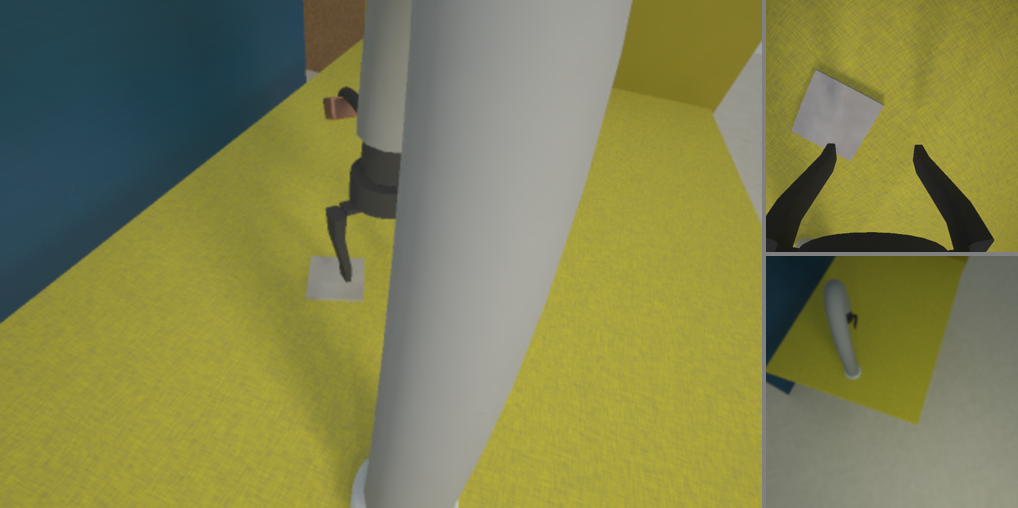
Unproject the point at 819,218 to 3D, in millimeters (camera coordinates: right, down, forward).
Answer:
(-102, 132, 249)

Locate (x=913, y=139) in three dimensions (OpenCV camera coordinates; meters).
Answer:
(0.021, 0.014, 0.200)

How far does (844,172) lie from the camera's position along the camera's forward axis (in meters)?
0.21

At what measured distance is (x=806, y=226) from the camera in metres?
0.26

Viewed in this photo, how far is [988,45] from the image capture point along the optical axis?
163 mm

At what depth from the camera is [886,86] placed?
6.95 inches

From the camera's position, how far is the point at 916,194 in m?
0.23

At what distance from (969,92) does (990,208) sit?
7.32 inches

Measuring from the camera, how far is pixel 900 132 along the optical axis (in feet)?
0.64

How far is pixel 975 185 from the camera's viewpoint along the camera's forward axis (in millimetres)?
232

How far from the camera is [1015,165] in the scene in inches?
8.81

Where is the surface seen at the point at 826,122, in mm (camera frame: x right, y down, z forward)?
(-62, -3, 183)

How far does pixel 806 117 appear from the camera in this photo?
0.18 metres
